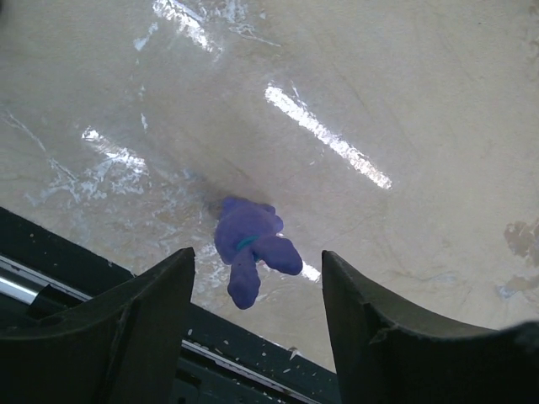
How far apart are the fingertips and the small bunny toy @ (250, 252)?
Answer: 0.5 centimeters
